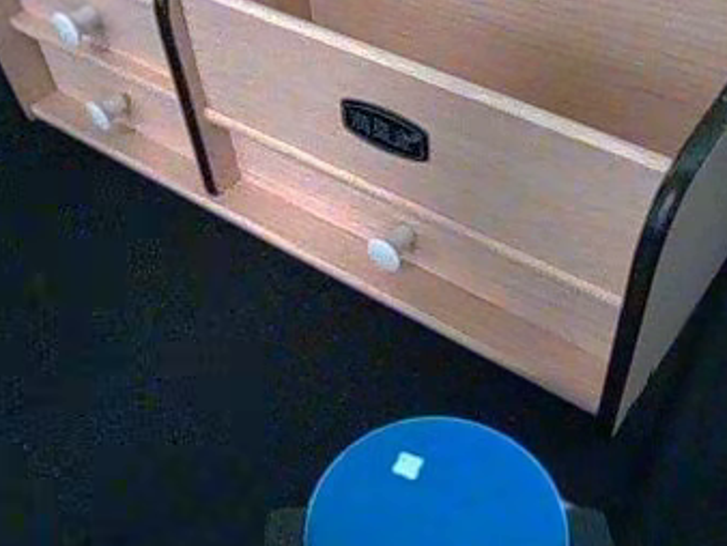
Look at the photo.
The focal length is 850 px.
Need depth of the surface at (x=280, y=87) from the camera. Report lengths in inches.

~10.1 in

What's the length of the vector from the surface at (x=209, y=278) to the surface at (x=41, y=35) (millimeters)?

~122 mm

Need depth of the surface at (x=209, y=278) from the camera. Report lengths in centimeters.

~29.8 cm

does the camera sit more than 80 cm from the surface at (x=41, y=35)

no

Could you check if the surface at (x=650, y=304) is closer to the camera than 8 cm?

no

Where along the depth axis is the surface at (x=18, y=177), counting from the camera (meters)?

~0.343 m

